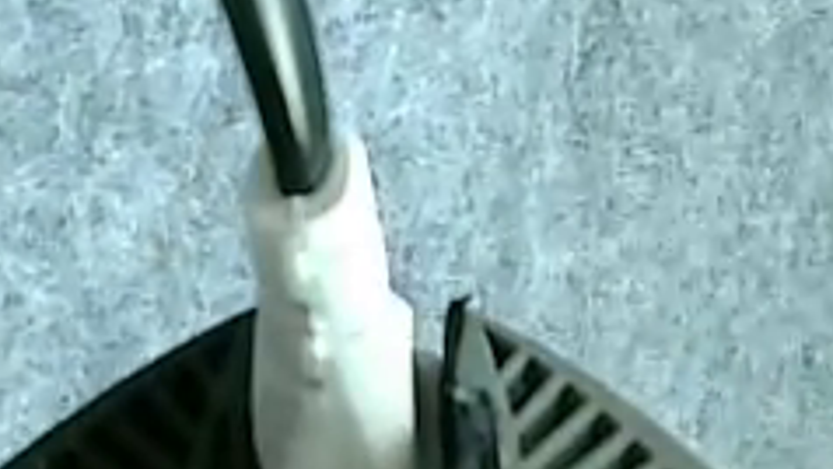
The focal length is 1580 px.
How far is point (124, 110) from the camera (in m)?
0.165
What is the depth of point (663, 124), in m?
0.204
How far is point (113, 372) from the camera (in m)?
0.171
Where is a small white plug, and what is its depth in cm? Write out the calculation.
Location: (330, 460)
Edges: (250, 405), (414, 393)
Apparent size = √((414 − 250)² + (405 − 393)²) = 164 px
True size ≈ 1.2 cm
Distance = focal length × true size / apparent size = 1580 × 1.2 / 164 = 11.6 cm
